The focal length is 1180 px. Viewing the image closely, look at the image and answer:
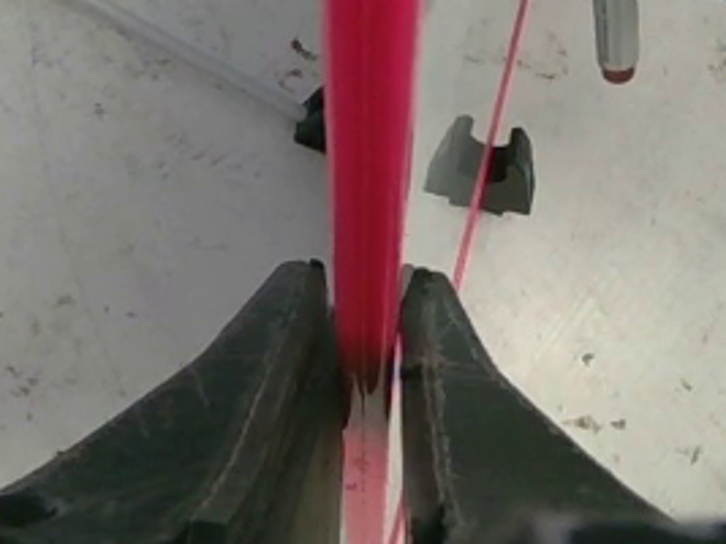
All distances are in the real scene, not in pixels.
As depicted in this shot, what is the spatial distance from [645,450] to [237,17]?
0.185 meters

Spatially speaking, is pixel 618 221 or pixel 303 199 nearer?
pixel 303 199

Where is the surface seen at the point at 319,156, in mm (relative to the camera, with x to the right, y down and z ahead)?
(-12, -34, 343)

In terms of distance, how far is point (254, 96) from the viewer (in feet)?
1.104

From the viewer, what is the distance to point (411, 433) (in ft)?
0.303

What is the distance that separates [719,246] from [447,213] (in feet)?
0.381

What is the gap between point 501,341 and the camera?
35.9 cm

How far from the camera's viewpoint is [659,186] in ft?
1.340

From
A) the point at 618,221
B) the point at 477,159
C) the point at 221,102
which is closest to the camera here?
the point at 221,102

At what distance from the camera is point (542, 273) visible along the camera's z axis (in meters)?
0.373

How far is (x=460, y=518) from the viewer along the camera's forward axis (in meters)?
0.074

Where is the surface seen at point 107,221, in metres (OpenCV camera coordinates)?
(-0.065, -0.014, 0.307)

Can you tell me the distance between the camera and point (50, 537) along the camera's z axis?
6.9cm

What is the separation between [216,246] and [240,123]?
37 millimetres

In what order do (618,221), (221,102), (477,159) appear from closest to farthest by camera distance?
1. (221,102)
2. (477,159)
3. (618,221)

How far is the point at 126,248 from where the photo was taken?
0.308 m

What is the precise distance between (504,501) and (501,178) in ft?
0.901

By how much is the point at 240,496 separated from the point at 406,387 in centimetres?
3.0

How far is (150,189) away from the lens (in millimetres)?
315

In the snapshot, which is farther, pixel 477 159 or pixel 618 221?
pixel 618 221

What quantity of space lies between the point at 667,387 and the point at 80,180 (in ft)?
0.657

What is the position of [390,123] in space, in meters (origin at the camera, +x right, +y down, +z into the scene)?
(0.002, -0.010, 0.082)

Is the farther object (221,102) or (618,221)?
(618,221)
